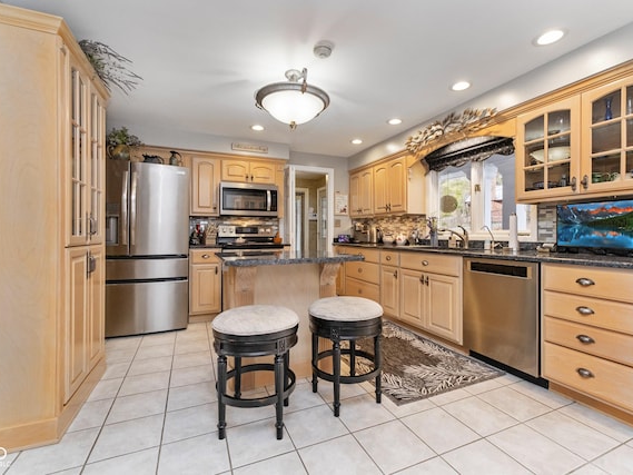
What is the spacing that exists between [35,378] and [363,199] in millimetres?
4242

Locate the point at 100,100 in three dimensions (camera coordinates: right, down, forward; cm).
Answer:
(-160, -102, 232)

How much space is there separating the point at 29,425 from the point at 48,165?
4.28 feet

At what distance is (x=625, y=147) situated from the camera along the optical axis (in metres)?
1.94

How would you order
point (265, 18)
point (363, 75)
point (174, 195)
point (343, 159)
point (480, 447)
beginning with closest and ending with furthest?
point (480, 447) < point (265, 18) < point (363, 75) < point (174, 195) < point (343, 159)

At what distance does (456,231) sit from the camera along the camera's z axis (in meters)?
3.61

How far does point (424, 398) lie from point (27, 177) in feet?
8.41

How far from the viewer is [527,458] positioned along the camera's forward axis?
143 centimetres

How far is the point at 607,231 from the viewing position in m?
2.15

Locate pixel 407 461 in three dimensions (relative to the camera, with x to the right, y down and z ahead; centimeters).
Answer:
(43, 104, 143)

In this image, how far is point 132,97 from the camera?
3.08 m

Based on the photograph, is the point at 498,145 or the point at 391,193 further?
the point at 391,193

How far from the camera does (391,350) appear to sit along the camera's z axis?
279 cm

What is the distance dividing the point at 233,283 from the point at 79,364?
102cm

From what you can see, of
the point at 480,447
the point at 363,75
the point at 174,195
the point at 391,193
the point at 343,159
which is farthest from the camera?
the point at 343,159

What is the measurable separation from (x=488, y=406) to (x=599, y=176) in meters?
1.74

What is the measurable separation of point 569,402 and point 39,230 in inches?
126

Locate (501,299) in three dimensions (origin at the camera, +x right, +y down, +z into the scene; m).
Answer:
(1.40, 0.47, 2.32)

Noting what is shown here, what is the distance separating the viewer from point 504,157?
3.11 metres

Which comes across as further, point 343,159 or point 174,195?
point 343,159

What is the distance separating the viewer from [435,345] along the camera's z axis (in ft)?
9.60

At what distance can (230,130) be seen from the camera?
13.2ft

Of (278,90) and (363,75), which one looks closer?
(278,90)
